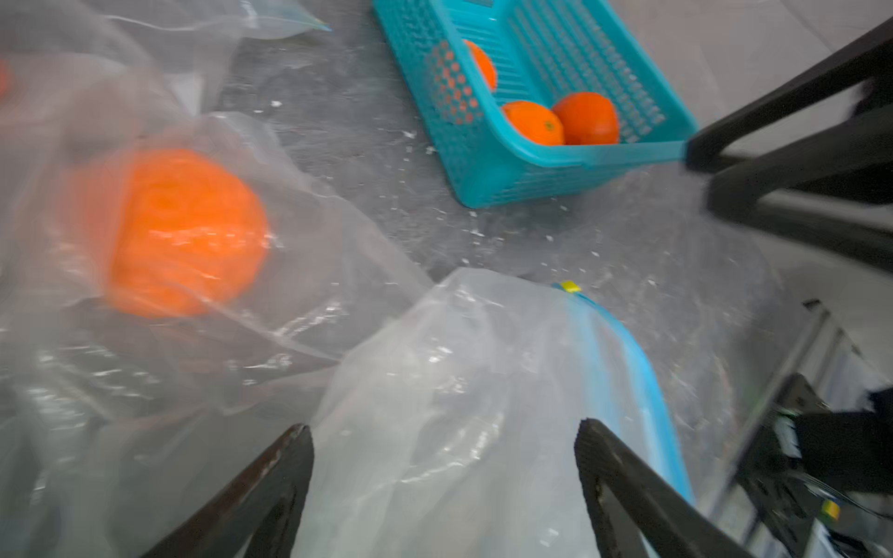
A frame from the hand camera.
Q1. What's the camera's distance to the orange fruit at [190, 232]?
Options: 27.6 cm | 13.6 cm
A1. 13.6 cm

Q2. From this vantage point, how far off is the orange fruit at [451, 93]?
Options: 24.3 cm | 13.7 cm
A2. 24.3 cm

